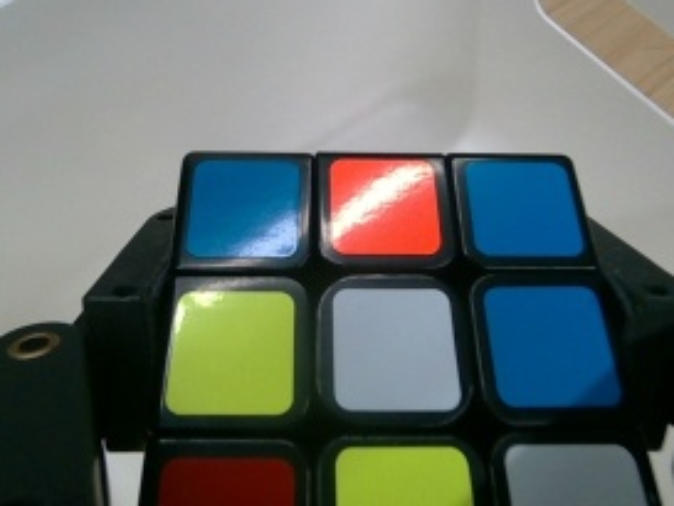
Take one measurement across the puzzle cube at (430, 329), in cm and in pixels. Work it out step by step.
Real span: about 6.1 cm
Edge pixels: (166, 329), (615, 329)
Apparent span = 615 - 166 = 449 px
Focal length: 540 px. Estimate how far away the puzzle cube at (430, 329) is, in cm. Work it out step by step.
Distance = focal length * real span / apparent span = 540 * 6.1 / 449 = 7.3 cm
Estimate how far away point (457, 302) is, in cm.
7.5
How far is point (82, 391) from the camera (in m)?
0.060
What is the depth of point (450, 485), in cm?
6.4
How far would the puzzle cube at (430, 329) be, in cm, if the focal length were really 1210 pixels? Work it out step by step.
Distance = focal length * real span / apparent span = 1210 * 6.1 / 449 = 16.4 cm
